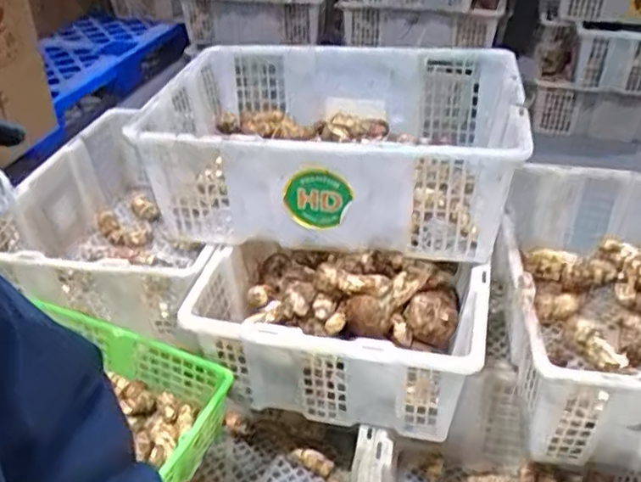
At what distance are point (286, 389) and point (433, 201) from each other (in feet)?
0.933

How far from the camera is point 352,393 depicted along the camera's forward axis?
75.2 centimetres

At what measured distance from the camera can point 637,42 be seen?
1444 millimetres

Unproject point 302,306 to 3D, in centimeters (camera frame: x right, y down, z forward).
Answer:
(-2.2, 8.1, 78.9)

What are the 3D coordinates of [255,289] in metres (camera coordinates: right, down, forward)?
(-0.087, 0.065, 0.860)

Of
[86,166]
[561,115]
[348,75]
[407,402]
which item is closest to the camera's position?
[407,402]

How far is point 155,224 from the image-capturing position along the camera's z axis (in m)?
1.106

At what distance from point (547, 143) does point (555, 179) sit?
0.846 m

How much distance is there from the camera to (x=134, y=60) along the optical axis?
1977 mm

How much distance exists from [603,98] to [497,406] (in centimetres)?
97.3

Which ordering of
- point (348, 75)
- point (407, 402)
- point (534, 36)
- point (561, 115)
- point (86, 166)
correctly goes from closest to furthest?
1. point (407, 402)
2. point (348, 75)
3. point (86, 166)
4. point (561, 115)
5. point (534, 36)

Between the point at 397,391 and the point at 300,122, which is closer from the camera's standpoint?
the point at 397,391

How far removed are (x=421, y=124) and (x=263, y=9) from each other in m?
0.838

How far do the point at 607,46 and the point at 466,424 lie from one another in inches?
38.15

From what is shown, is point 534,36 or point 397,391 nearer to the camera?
point 397,391

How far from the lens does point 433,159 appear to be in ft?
2.218

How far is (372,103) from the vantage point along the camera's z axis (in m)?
0.942

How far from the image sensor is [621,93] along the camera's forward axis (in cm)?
152.8

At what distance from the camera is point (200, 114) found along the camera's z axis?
0.938 m

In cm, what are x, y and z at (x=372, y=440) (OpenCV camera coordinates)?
(6.3, 24.3, 78.0)

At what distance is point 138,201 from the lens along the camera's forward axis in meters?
1.136

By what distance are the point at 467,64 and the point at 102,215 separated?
2.135 ft

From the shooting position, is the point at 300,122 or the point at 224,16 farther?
the point at 224,16
